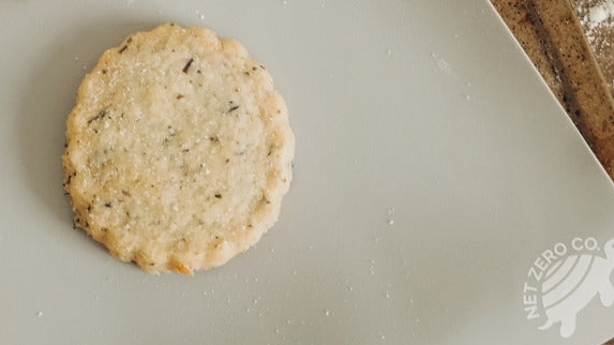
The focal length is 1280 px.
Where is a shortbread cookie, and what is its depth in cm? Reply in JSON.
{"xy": [178, 150], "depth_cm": 32.6}
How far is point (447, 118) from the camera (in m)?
0.336
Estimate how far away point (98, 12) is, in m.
0.336
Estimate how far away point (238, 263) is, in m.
0.333
